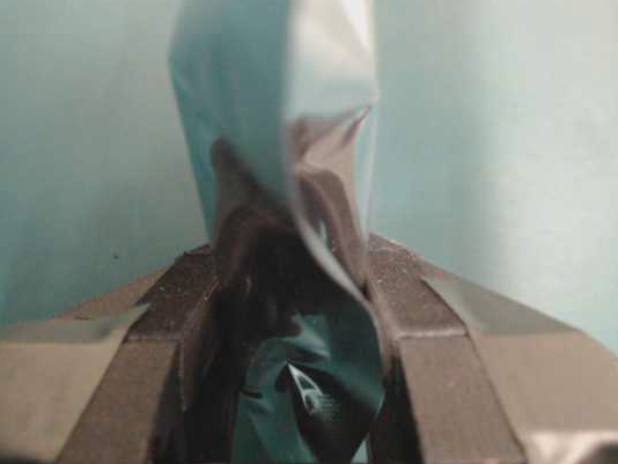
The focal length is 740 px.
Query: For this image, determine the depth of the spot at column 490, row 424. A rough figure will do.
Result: 7 cm
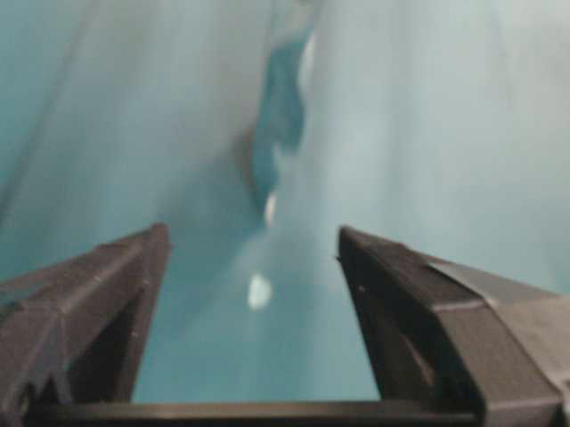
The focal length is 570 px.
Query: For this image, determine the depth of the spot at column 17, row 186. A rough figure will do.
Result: 32 cm
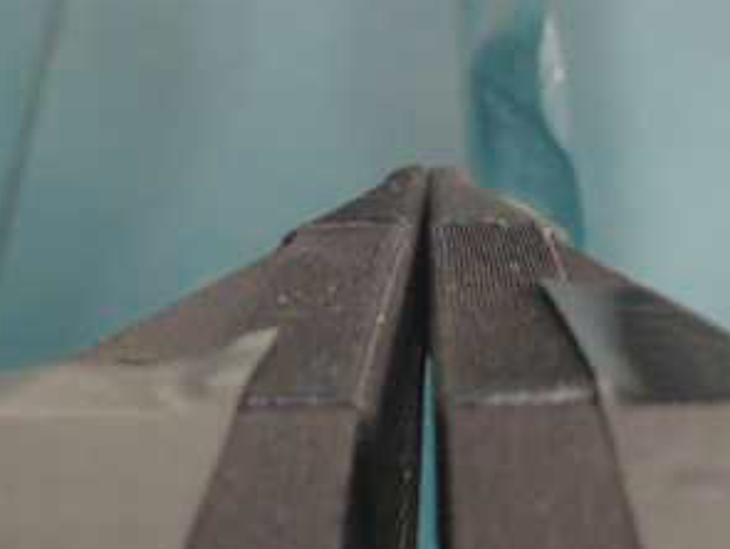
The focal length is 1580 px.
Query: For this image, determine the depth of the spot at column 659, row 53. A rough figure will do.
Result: 49 cm
